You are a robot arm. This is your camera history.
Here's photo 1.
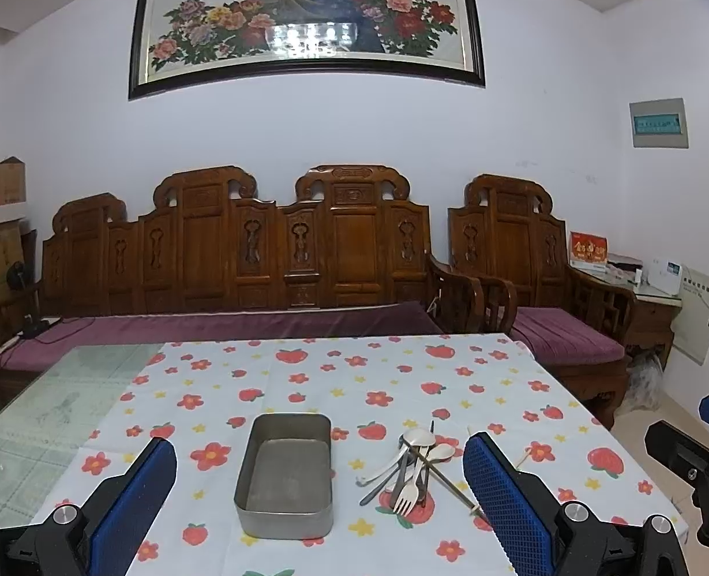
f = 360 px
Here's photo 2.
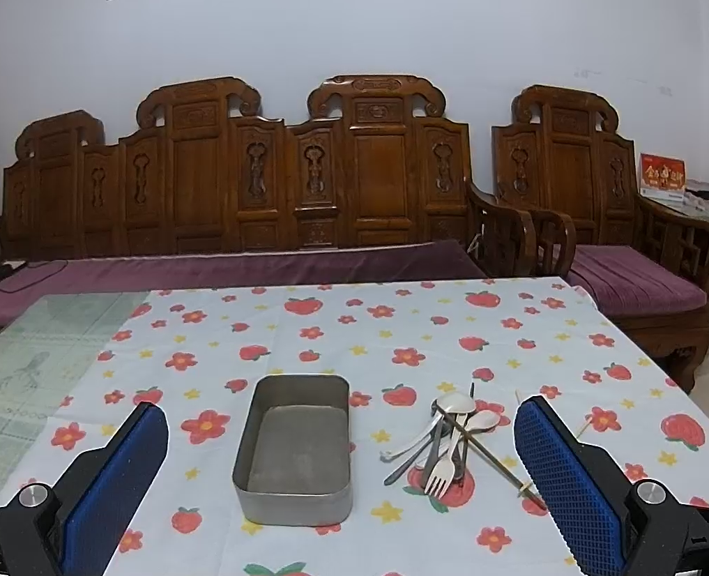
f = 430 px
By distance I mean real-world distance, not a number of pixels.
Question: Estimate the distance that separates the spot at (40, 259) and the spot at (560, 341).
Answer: about 2.00 m

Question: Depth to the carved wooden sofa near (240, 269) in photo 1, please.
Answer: about 1.57 m

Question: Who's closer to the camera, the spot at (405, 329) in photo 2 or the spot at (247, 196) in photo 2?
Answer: the spot at (405, 329) in photo 2

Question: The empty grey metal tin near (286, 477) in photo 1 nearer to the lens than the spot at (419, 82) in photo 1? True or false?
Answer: true

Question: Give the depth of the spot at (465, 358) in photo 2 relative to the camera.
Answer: about 0.70 m

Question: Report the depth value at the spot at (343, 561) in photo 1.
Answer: about 0.32 m

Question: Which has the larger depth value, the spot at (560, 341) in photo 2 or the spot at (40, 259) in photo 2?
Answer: the spot at (40, 259) in photo 2

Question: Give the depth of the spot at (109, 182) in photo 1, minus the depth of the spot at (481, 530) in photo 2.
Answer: 1.10 m

